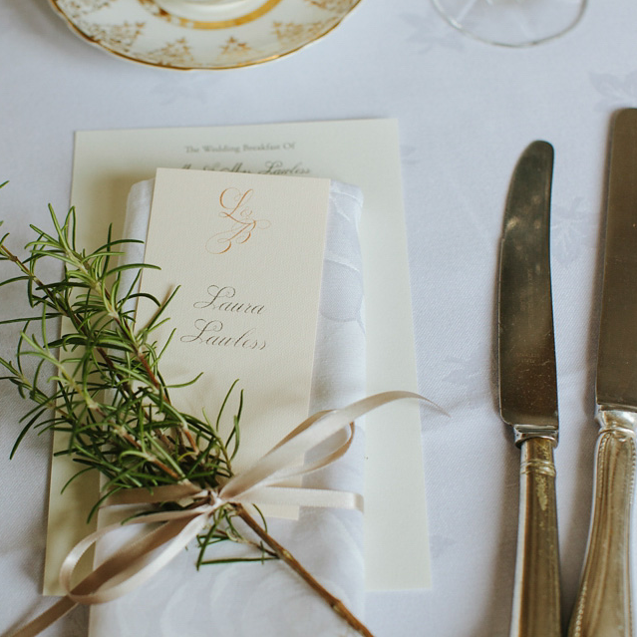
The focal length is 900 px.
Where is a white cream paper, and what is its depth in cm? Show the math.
Location: (383, 303)
Edges: (211, 128), (411, 586)
Apparent span = √((411 - 211)² + (586 - 128)²) = 500 px
True span ≈ 22.0 cm
Depth = focal length · true span / apparent span = 900 · 22.0 / 500 = 39.6 cm
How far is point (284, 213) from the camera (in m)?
0.38
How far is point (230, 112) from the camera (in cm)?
42.8
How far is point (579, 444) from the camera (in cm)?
34.7
